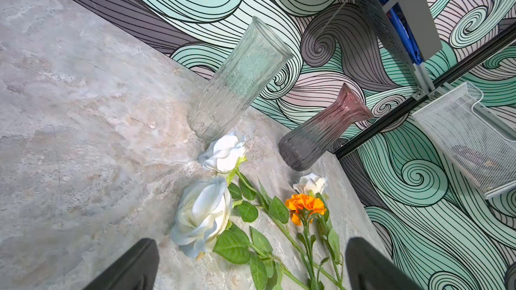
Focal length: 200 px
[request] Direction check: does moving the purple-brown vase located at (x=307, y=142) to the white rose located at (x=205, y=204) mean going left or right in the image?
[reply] left
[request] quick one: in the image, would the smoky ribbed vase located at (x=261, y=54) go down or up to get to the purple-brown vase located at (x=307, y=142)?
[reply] down
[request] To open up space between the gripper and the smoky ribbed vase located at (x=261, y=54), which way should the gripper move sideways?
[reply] left
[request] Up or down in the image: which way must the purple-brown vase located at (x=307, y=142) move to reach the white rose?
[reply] down
